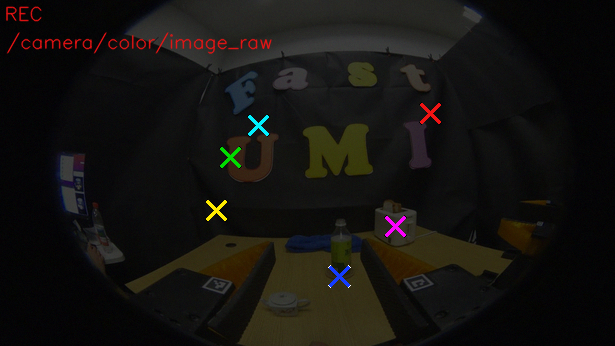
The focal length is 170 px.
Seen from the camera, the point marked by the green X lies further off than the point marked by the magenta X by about 34.5 centimeters.
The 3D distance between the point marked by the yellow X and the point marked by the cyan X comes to 60.1 centimeters.
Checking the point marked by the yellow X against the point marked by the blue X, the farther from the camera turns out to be the point marked by the yellow X.
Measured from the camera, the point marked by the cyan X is 92.4 centimeters away.
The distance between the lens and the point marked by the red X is 74.3 centimeters.
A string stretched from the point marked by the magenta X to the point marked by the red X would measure 75.6 centimeters.
